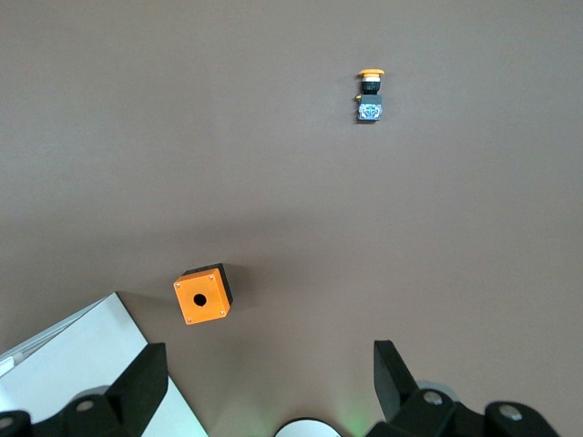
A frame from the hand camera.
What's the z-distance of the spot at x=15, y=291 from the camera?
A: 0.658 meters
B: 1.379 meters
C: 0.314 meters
A
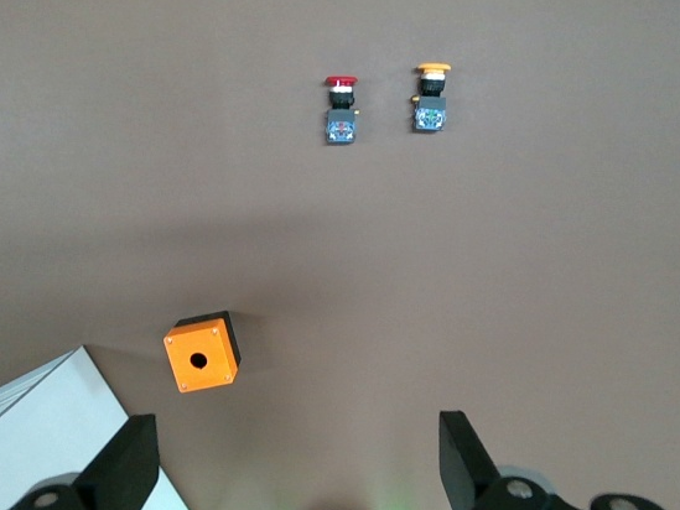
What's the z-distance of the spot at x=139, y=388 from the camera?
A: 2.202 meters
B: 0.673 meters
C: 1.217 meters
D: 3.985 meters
B
